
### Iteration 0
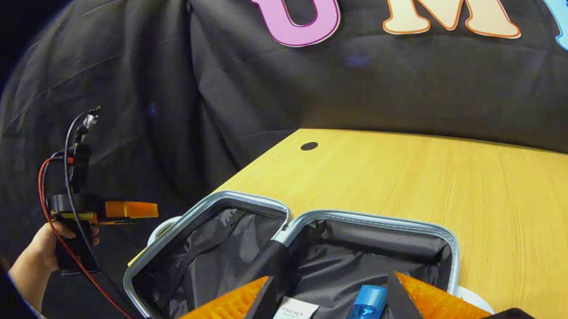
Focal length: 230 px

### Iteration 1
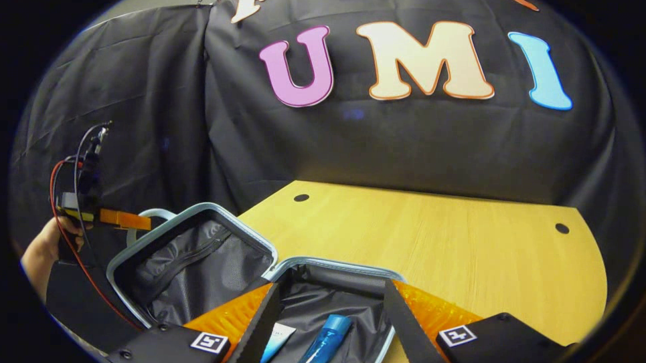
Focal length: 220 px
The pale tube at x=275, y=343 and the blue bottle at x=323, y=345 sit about 8 centimeters from each other.
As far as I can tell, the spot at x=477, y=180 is 55 centimeters from the camera.
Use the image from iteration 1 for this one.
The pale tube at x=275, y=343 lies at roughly 23 centimeters from the camera.
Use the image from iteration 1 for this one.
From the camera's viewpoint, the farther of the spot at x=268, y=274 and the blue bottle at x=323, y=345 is the spot at x=268, y=274.

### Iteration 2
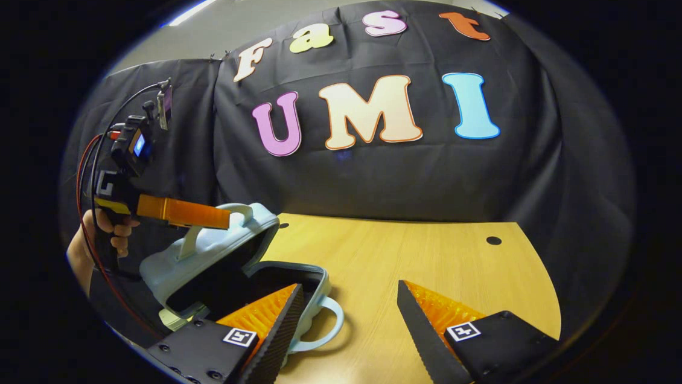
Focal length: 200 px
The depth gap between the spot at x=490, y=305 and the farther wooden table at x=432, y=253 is 25 centimeters.
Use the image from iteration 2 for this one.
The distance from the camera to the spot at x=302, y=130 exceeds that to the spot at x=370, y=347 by 55 centimeters.
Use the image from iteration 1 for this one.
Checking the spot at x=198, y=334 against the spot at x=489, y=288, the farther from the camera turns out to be the spot at x=489, y=288.
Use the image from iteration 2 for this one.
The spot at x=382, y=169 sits 72 centimeters from the camera.
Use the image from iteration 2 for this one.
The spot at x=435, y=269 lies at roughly 43 centimeters from the camera.
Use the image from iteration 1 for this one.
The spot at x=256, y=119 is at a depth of 83 centimeters.
